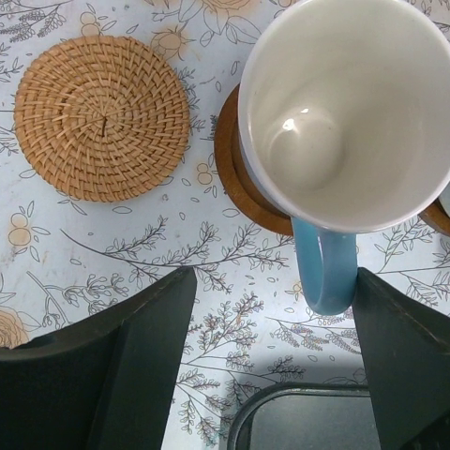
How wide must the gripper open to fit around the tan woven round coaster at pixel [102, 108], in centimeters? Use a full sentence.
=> The breadth of the tan woven round coaster at pixel [102, 108] is about 9.8 cm.
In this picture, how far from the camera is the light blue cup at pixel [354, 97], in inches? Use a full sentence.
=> The z-distance from the camera to the light blue cup at pixel [354, 97] is 7.4 in.
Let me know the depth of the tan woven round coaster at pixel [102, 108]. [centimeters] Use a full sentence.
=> From the viewpoint of this photo, the tan woven round coaster at pixel [102, 108] is 21.1 cm away.
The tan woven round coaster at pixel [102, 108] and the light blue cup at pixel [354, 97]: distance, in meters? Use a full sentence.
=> The distance from the tan woven round coaster at pixel [102, 108] to the light blue cup at pixel [354, 97] is 0.144 m.
